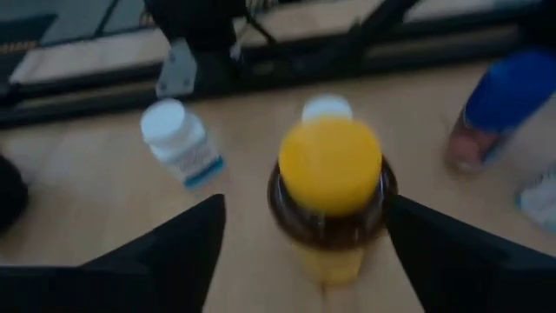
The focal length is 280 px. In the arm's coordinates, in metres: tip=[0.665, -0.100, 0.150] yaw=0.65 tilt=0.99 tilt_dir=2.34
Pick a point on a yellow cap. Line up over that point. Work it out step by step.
Yellow cap: pixel (331, 155)
Going straight down, the gripper lands at: (311, 228)
Offset right in the picture ≈ 0.012 m
Offset up in the picture ≈ 0.020 m
Picture right, in the arm's axes = (cos(yaw), sin(yaw)) = (cos(0.65), sin(0.65)) = (0.796, 0.605)
Picture up, in the arm's axes = (-sin(yaw), cos(yaw)) = (-0.605, 0.796)
Move = offset right * picture right + offset up * picture up = 0.012 * (0.796, 0.605) + 0.020 * (-0.605, 0.796) = (-0.003, 0.023) m
Goal = tip + move = (0.665, -0.100) + (-0.003, 0.023) = (0.662, -0.077) m
Length of the move = sqrt((-0.003)^2 + 0.023^2) = 0.023 m
Lined up before the move (within 0.02 m)? 0.023 >= 0.02, so no
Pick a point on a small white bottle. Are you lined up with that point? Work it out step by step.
Small white bottle: pixel (182, 147)
Going straight down, the gripper lands at: (311, 228)
Offset right in the picture ≈ -0.104 m
Offset up in the picture ≈ 0.096 m
Picture right, in the arm's axes = (cos(yaw), sin(yaw)) = (cos(0.65), sin(0.65)) = (0.796, 0.605)
Picture up, in the arm's axes = (-sin(yaw), cos(yaw)) = (-0.605, 0.796)
Move = offset right * picture right + offset up * picture up = -0.104 * (0.796, 0.605) + 0.096 * (-0.605, 0.796) = (-0.141, 0.013) m
Goal = tip + move = (0.665, -0.100) + (-0.141, 0.013) = (0.524, -0.087) m
Length of the move = sqrt((-0.141)^2 + 0.013^2) = 0.142 m
Lined up (within 0.02 m)? 0.142 >= 0.02, so no
